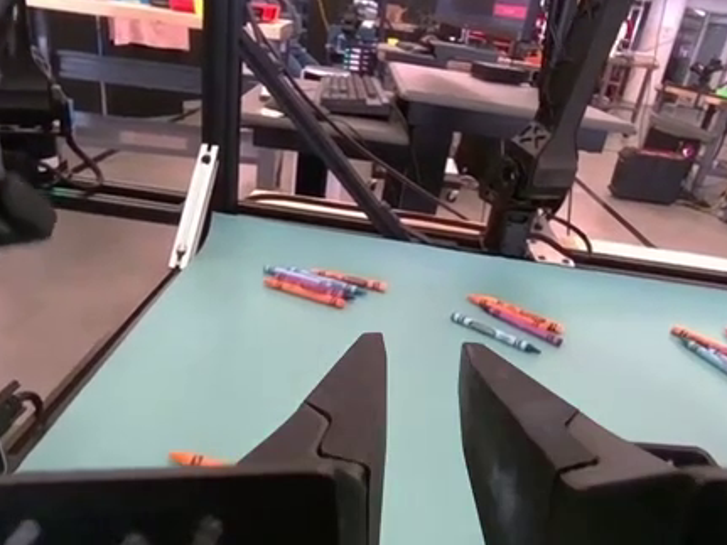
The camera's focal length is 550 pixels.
the depth at point (405, 193)? Roughly is fine. Write numbers in words.
Answer: Ninety-seven centimetres
the depth at point (166, 100)? Roughly is fine. Write numbers in words.
Answer: Three hundred forty-two centimetres
the depth at point (673, 70)? Roughly is fine. Write numbers in words.
Answer: Four hundred forty-three centimetres
